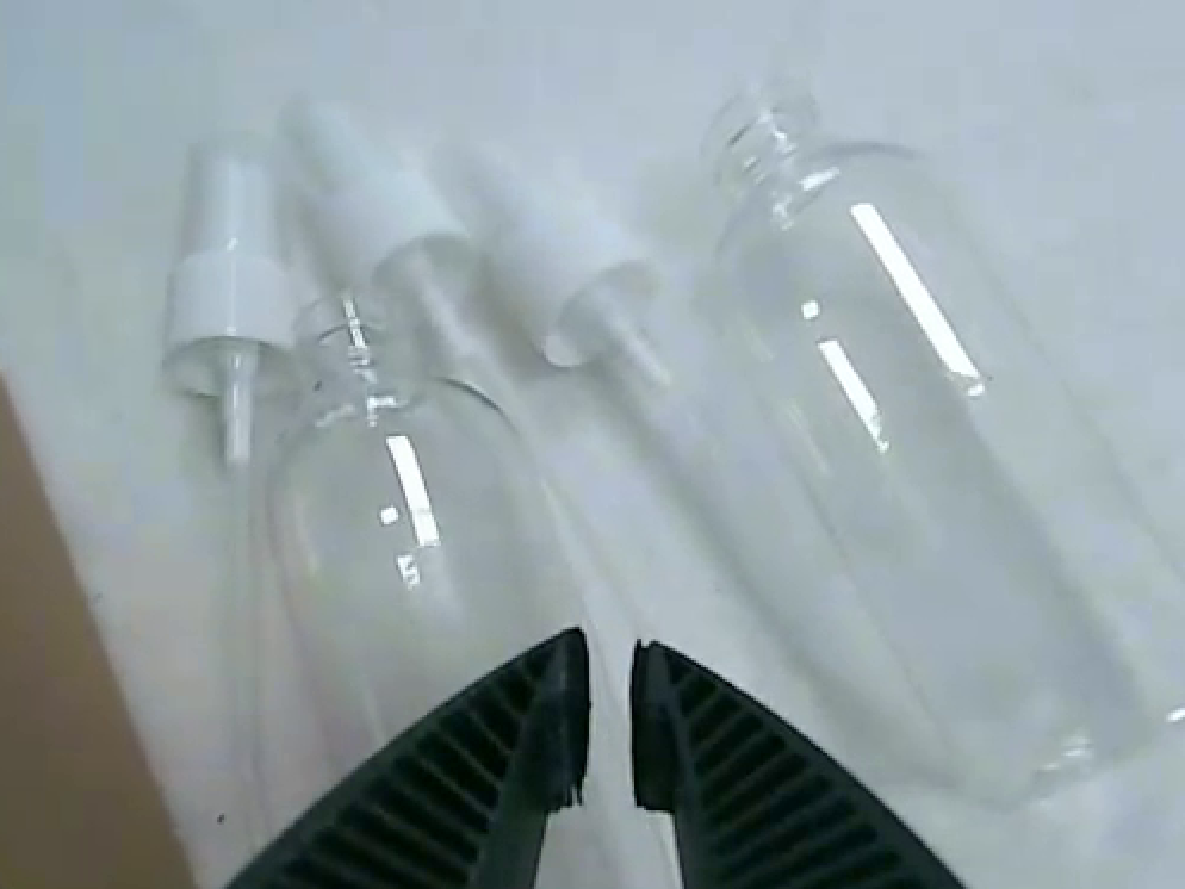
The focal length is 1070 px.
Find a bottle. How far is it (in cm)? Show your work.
Position in the image: (1050, 635)
Opposite edges: (729, 104), (1105, 757)
Size in the image = sqrt((1105 - 729)^2 + (757 - 104)^2) = 754 px
Real size: about 13.3 cm
Depth = focal length * real size / size in the image = 1070 * 13.3 / 754 = 18.9 cm
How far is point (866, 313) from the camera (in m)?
0.187
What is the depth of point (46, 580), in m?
0.184
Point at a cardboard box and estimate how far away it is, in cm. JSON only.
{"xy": [44, 883], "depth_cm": 14.0}
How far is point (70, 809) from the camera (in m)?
0.155
